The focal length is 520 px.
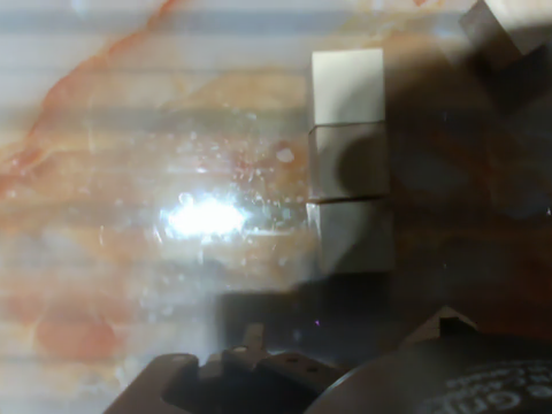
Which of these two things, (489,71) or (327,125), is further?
(489,71)

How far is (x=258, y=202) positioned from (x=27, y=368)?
0.133 meters

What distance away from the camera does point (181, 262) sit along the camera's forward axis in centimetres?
24.3

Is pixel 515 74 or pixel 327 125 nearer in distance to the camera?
pixel 327 125

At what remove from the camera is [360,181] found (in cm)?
21.5

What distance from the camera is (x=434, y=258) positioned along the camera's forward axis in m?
0.245

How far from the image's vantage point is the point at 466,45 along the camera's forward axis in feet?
0.802

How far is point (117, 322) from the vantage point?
24.2 cm

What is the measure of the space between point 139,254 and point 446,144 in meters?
0.152

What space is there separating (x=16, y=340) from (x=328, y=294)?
0.484 ft

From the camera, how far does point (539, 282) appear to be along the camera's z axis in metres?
0.246

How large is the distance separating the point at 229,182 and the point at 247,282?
0.048m

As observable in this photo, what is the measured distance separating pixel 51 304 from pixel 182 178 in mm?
85

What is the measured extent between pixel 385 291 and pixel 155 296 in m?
0.108

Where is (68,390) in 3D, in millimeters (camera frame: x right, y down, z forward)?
(-97, 86, 242)

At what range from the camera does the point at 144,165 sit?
0.241 meters

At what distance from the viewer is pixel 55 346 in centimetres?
24.2

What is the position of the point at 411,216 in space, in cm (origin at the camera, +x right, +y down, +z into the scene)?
(6.3, 0.5, 24.5)

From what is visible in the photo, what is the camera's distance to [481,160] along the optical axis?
0.245 m

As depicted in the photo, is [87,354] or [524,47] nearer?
[524,47]

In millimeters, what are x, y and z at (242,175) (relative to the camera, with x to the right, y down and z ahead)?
(-16, -15, 243)
